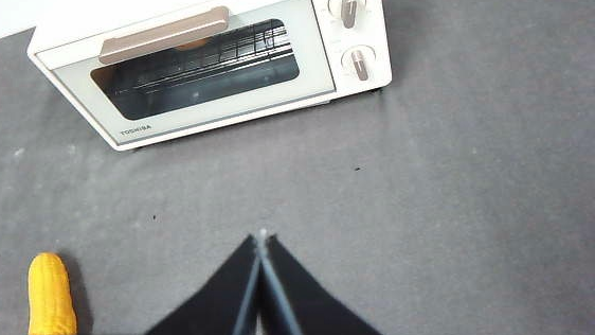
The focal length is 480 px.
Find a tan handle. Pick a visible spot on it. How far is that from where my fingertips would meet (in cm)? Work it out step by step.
Where the fingertips would meet: at (264, 245), depth ≈ 13.4 cm
Tan handle: at (182, 32), depth ≈ 45.1 cm
Ahead = object depth − fingertip depth = 45.1 − 13.4 = 31.7 cm
Right of the fingertips ≈ -7.7 cm
Down from the fingertips ≈ -14.0 cm
Distance = √(ahead² + right² + down²) = √(31.7² + (-7.7)² + (-14.0)²) = 35.5 cm
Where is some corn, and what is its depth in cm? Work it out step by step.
Pixel: (52, 314)
Edge pixels: (29, 295), (70, 295)
Apparent size = 70 − 29 = 41 px
Physical size ≈ 4.2 cm
Distance from the camera = focal length × physical size / apparent size = 480 × 4.2 / 41 = 49.2 cm
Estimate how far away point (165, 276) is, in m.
0.520
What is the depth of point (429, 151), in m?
0.517
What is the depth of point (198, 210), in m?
0.558
